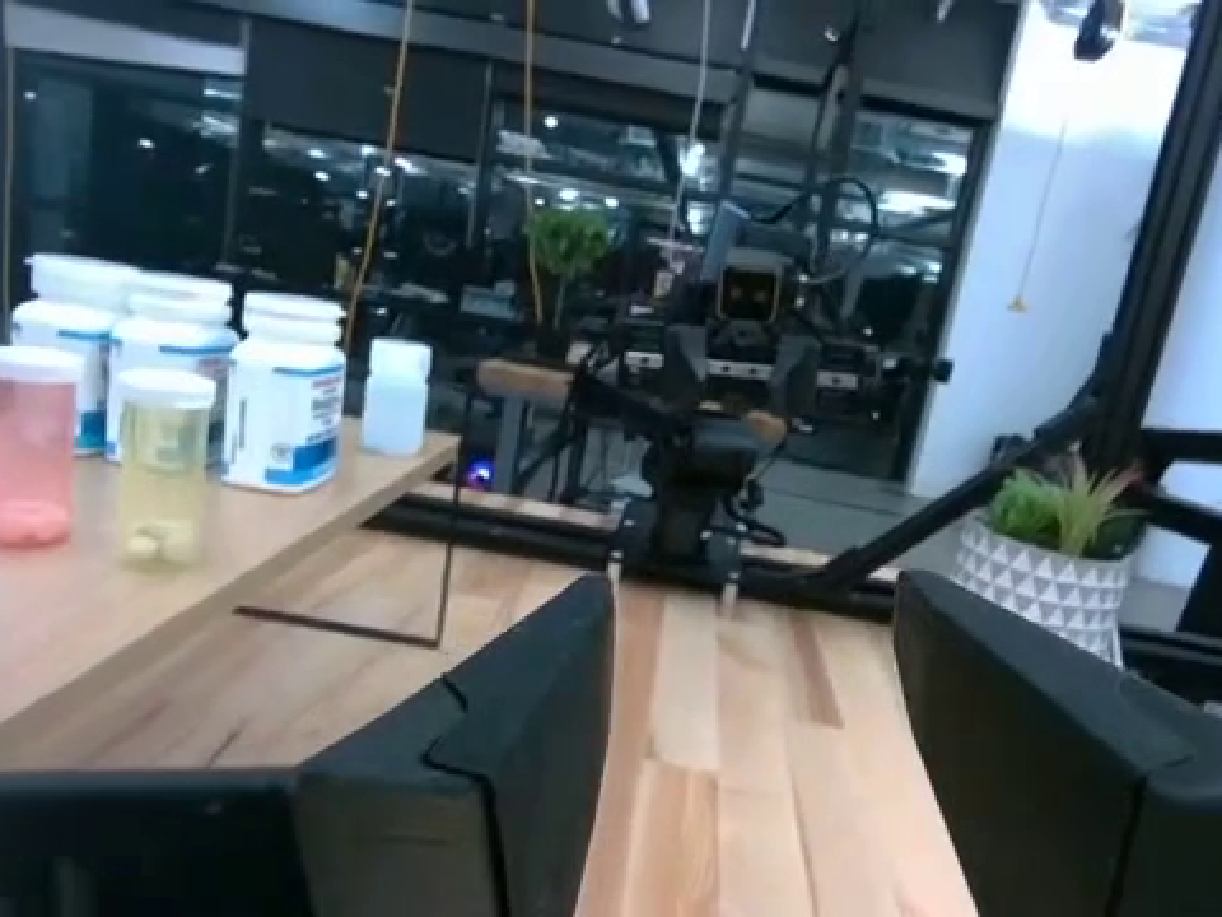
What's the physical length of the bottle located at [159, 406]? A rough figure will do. About 6 cm, I think.
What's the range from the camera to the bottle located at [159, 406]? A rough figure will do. The camera is 25 cm from the bottle located at [159, 406].
